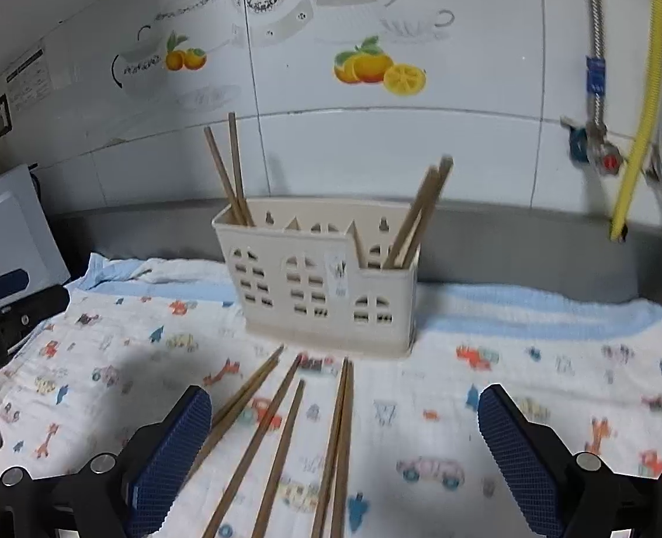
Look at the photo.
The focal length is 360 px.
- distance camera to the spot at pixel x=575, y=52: 0.270 m
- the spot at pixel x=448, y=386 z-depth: 0.320 m
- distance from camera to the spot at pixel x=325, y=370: 0.353 m
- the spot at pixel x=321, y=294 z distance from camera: 0.334 m
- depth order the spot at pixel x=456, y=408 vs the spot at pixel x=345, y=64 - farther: the spot at pixel x=345, y=64
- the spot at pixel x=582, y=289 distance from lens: 0.390 m
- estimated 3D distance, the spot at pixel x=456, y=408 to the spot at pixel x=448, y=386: 0.027 m
